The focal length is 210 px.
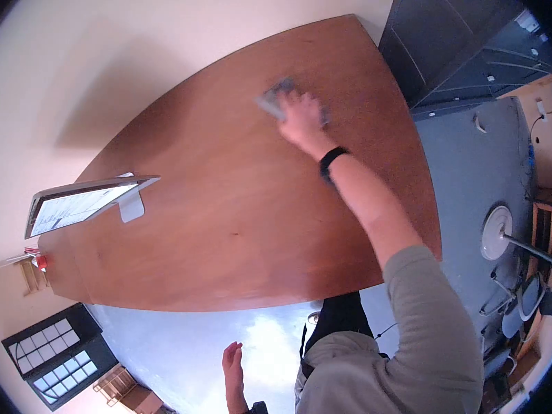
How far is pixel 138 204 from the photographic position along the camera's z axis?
0.690 m

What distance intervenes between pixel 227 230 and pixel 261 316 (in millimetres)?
1119

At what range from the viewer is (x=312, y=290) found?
57.3 cm

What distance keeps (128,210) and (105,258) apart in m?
0.543

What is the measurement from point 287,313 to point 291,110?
4.609 feet

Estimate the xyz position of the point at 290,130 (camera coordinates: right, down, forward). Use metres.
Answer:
(0.034, -0.174, 0.462)

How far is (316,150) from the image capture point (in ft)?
1.441

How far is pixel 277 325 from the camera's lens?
1.469 meters

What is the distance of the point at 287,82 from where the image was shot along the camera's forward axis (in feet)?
1.574

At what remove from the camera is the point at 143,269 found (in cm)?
80.7

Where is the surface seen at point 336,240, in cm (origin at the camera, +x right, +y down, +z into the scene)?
(16.0, 8.8, 54.1)

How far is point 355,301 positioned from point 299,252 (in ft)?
1.239

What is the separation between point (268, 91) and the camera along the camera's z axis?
485 millimetres

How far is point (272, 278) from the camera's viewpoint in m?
0.597

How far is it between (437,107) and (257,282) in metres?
1.421

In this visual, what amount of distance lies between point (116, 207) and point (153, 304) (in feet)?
1.808

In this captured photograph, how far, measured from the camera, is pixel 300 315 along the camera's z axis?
1433 mm

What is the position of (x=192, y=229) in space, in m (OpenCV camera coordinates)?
(-0.271, 0.074, 0.652)
